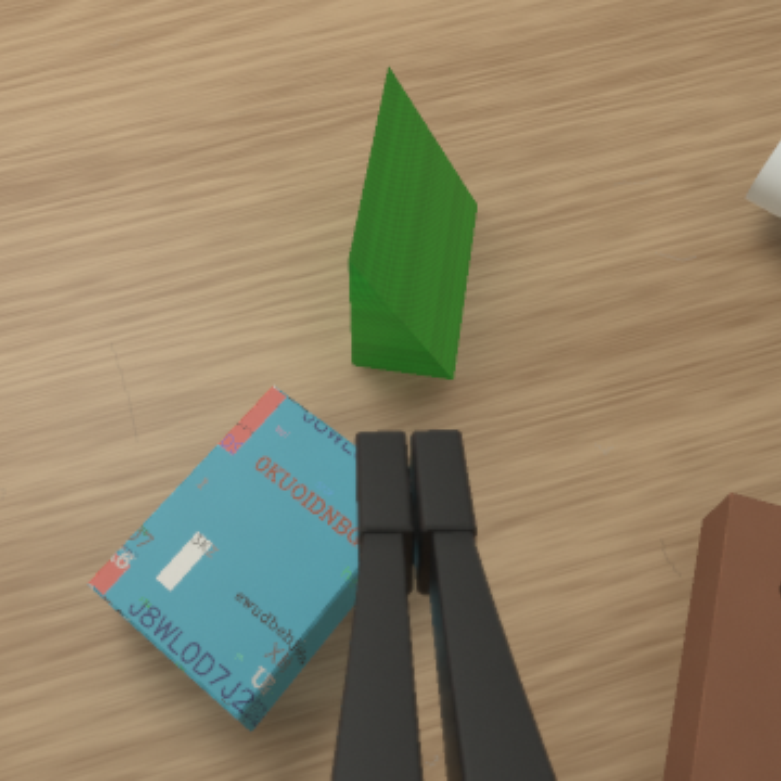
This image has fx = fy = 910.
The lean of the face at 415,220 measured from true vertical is 29 degrees.
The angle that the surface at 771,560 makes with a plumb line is 90 degrees.
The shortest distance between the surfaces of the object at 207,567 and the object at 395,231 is 3.1 centimetres.
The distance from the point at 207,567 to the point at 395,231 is 11.0 centimetres.
